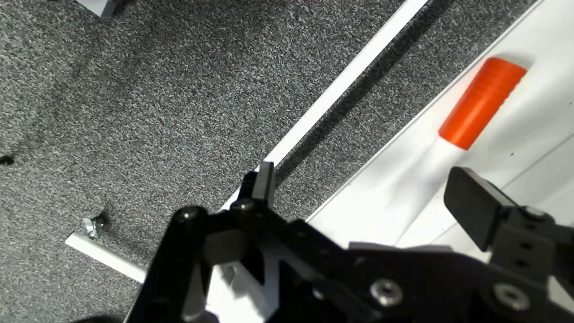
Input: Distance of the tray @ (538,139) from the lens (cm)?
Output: The camera is 16.9 cm from the tray @ (538,139).
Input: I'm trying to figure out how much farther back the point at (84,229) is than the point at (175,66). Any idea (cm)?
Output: Depth difference is 16.2 cm.
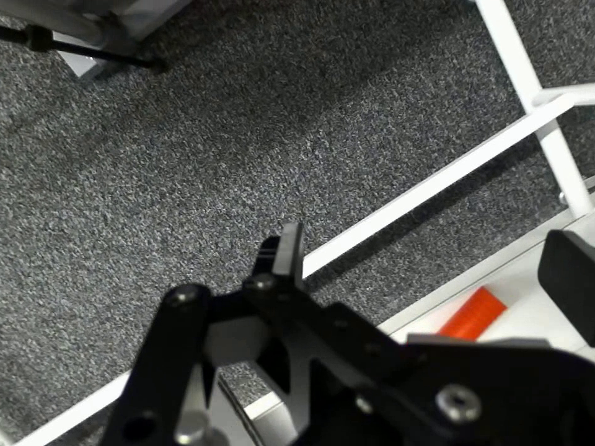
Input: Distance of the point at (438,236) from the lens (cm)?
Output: The camera is 92.9 cm from the point at (438,236).
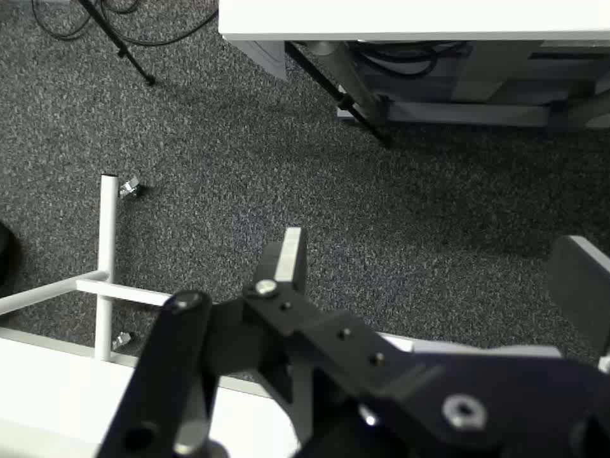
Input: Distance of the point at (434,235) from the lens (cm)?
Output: The camera is 109.1 cm from the point at (434,235).
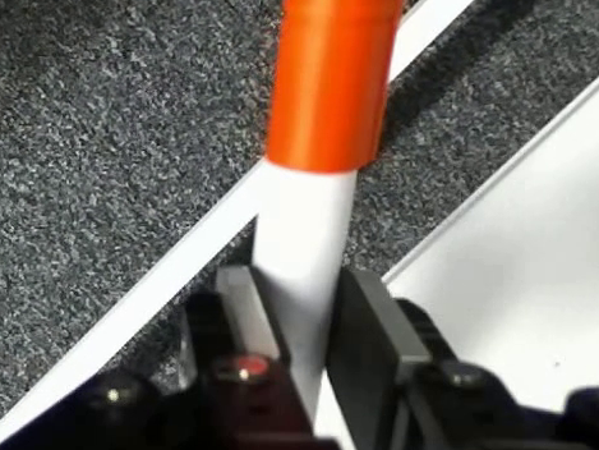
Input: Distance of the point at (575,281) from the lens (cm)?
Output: The camera is 28.6 cm from the point at (575,281).
